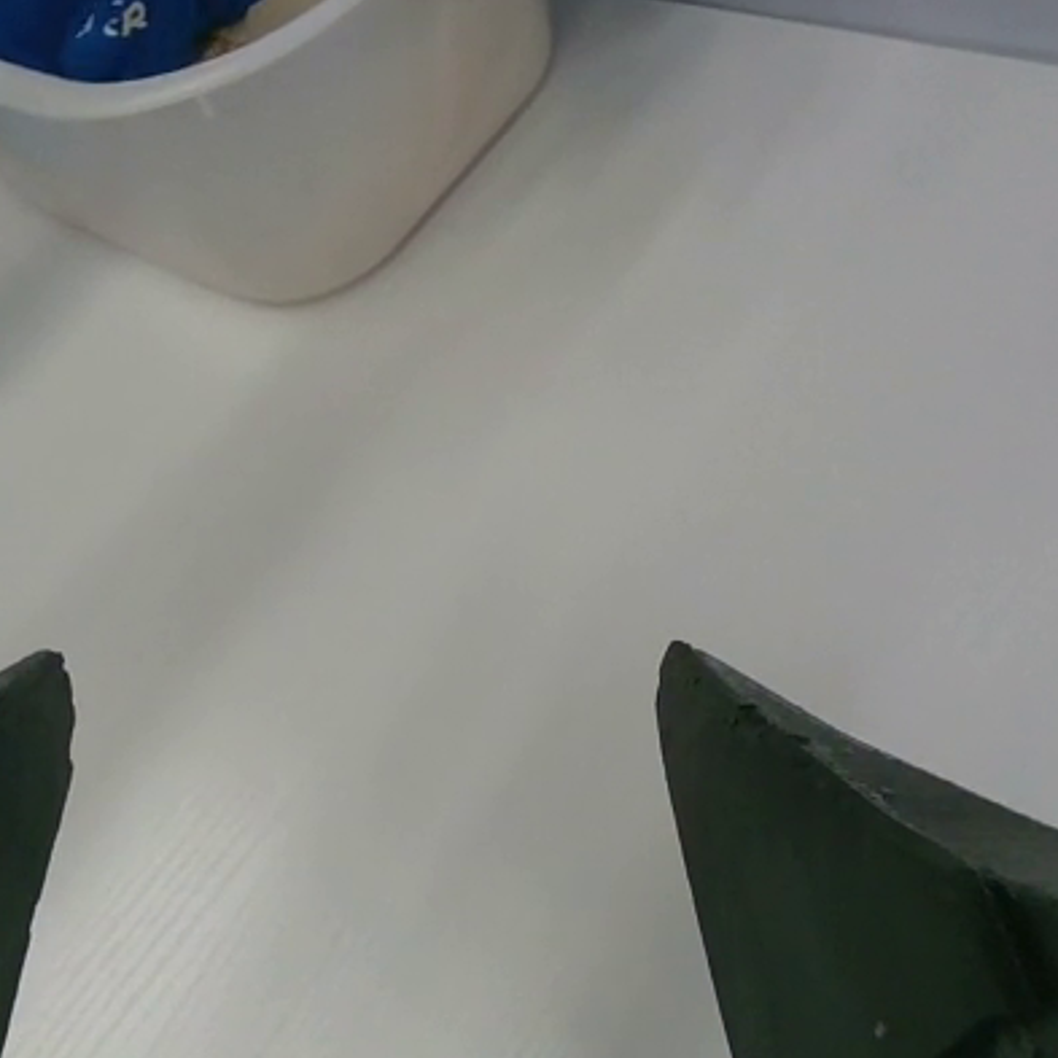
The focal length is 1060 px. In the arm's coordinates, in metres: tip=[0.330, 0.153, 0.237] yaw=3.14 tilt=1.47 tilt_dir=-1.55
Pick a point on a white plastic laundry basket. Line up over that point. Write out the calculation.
White plastic laundry basket: at (267, 170)
Where the gripper would land: (566, 978)
Offset right in the image ~ -0.077 m
Offset up in the image ~ 0.284 m
Image right, in the arm's axes = (cos(yaw), sin(yaw)) = (cos(3.14), sin(3.14)) = (-1.000, 0.002)
Image up, in the arm's axes = (-sin(yaw), cos(yaw)) = (-0.002, -1.000)
Move = offset right * image right + offset up * image up = -0.077 * (-1.000, 0.002) + 0.284 * (-0.002, -1.000) = (0.076, -0.284) m
Goal = tip + move = (0.330, 0.153) + (0.076, -0.284) = (0.406, -0.131) m
Length of the move = sqrt(0.076**2 + (-0.284)**2) = 0.294 m
Lined up before moving (within 0.02 m)? 0.294 >= 0.02, so no
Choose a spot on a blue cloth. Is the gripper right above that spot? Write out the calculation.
Blue cloth: at (111, 4)
Where the gripper would land: (566, 978)
Offset right in the image ~ -0.133 m
Offset up in the image ~ 0.351 m
Image right, in the arm's axes = (cos(yaw), sin(yaw)) = (cos(3.14), sin(3.14)) = (-1.000, 0.002)
Image up, in the arm's axes = (-sin(yaw), cos(yaw)) = (-0.002, -1.000)
Move = offset right * image right + offset up * image up = -0.133 * (-1.000, 0.002) + 0.351 * (-0.002, -1.000) = (0.132, -0.351) m
Goal = tip + move = (0.330, 0.153) + (0.132, -0.351) = (0.462, -0.198) m
Length of the move = sqrt(0.132**2 + (-0.351)**2) = 0.375 m
Lined up (within 0.02 m)? 0.375 >= 0.02, so no
